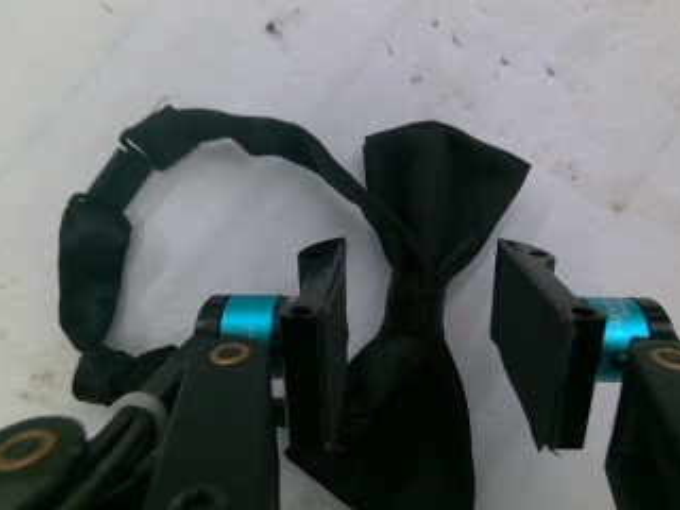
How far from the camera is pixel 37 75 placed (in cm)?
16.0

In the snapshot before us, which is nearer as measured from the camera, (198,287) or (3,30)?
(198,287)

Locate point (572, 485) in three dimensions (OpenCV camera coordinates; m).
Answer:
(0.061, 0.061, 0.116)

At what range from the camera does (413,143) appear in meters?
0.122

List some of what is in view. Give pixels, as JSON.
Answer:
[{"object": "black bow tie", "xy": [445, 185]}]

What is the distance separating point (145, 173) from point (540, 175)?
0.118 meters

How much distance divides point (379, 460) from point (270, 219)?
7.3 centimetres

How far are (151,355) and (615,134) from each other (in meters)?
0.146

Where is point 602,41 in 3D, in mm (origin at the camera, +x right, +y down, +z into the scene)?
(81, -66, 136)

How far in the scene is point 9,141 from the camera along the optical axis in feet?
0.513

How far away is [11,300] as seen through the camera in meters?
0.146

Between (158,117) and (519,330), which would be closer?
(519,330)

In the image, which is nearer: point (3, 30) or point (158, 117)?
point (158, 117)

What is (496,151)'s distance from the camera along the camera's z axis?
0.109 m

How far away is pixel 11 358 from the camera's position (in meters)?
0.142

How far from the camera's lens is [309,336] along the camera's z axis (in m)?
0.073

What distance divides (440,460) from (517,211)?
71 millimetres

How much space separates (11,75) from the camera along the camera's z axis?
0.528 feet
